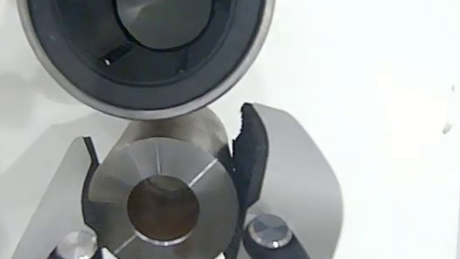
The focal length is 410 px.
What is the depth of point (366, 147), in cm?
15.9
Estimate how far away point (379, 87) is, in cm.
15.2
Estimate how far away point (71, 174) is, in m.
0.108
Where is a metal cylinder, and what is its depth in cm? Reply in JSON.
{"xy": [160, 197], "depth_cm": 9.9}
